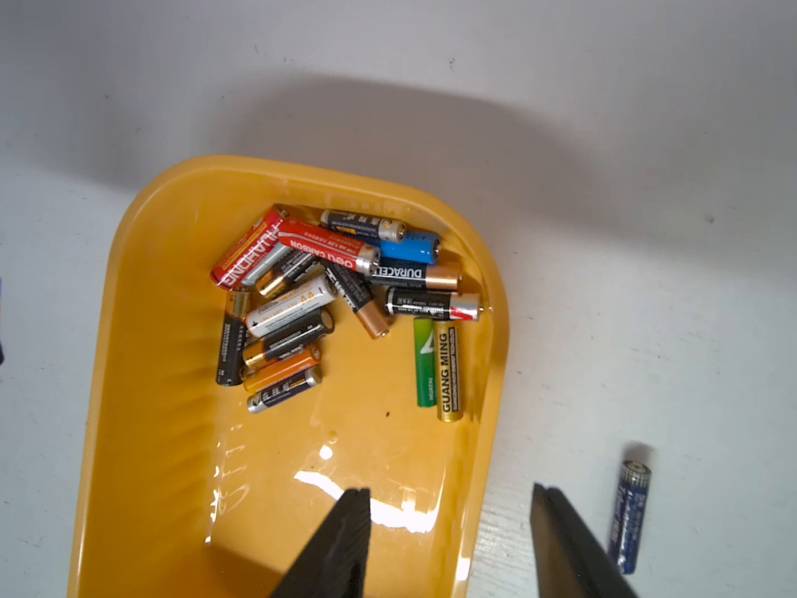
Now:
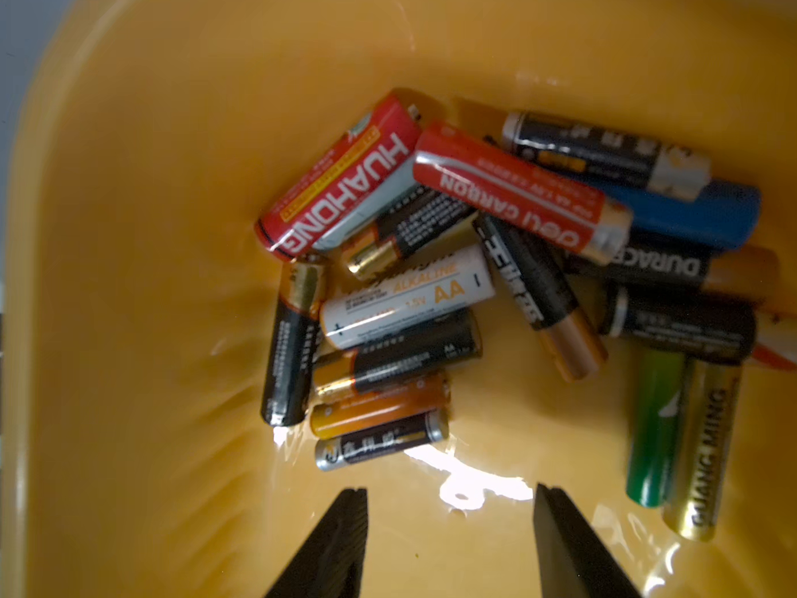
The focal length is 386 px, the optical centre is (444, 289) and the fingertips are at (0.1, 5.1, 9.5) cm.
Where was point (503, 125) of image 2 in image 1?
[321, 216]
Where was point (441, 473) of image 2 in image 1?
[316, 406]
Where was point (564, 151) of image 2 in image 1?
[345, 225]
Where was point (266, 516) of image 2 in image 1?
[216, 450]
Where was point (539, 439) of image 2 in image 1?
[366, 376]
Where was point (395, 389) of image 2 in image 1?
[288, 356]
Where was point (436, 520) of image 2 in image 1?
[316, 435]
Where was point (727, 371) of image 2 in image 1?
[444, 323]
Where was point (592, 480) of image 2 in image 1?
[397, 397]
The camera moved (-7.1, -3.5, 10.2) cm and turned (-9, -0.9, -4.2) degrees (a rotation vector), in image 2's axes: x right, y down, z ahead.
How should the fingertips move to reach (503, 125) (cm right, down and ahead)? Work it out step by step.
In image 1: (321, 216)
Lens distortion: small
With the camera's turn undone = (321, 216) rotated by (9, 0.9, 4.2) degrees = (330, 142)
Disparity in x = 330 - 503 = -173 px
Pixels from centre = 330 - 444 = -114 px
Depth = (focal length · move right - pixels from centre · move ahead) / disparity = (386 · (-7.1) - (-114) · 10.2) / (-173) = (-2740.6 - (-1162.8)) / (-173) = -1577.8 / (-173) = 9.1 cm
Right of the camera ≈ 1.4 cm
Down from the camera ≈ -3.6 cm
Offset = (right, down, depth) - fingertips = (1.4, -3.6, 9.1) - (0.1, 5.1, 9.5) = (1.3, -8.7, -0.4) cm
Would the fingertips close on that exact spot? no
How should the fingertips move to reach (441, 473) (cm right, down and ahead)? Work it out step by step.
In image 1: (316, 406)
Lens distortion: small
With the camera's turn undone = (316, 406) rotated by (9, 0.9, 4.2) degrees = (321, 333)
Disparity in y = 333 - 473 = -140 px
Pixels from centre = 333 - 289 = 44 px
Depth = (focal length · move down - pixels from centre · move ahead) / disparity = (386 · (-3.5) - 44 · 10.2) / (-140) = (-1351 - 448.8) / (-140) = -1799.8 / (-140) = 12.9 cm
Right of the camera ≈ -0.1 cm
Down from the camera ≈ 5.8 cm
Offset = (right, down, depth) - fingertips = (-0.1, 5.8, 12.9) - (0.1, 5.1, 9.5) = (-0.2, 0.7, 3.4) cm
Would the fingertips close on that exact spot? no
